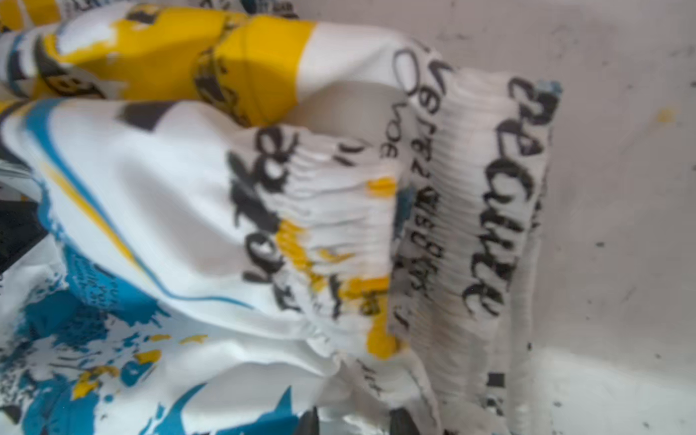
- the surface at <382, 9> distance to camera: 11.3 centimeters
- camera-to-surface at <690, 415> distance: 9.7 centimeters
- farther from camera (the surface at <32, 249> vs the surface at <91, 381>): The surface at <32, 249>
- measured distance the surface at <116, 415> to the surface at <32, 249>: 8.0 centimeters
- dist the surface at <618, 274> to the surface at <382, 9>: 10.8 centimeters
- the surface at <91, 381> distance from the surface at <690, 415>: 19.2 centimeters
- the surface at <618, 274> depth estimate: 10.0 centimeters
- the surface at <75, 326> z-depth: 12.5 centimeters
